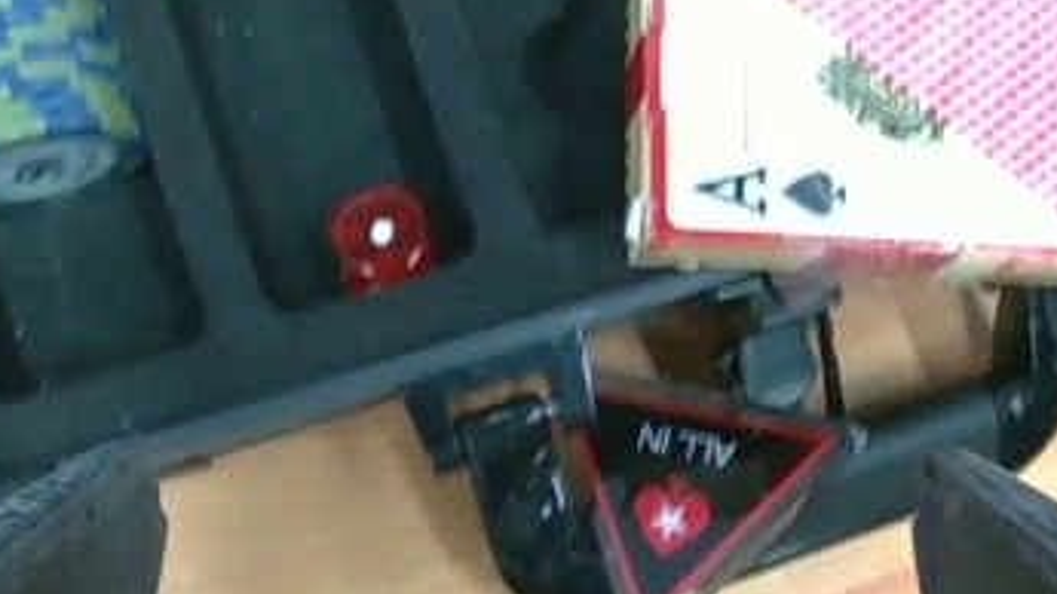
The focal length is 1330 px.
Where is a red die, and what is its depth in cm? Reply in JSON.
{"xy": [378, 221], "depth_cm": 25.3}
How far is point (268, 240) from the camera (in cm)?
26.5
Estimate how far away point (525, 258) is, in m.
0.25
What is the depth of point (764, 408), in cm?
27.6
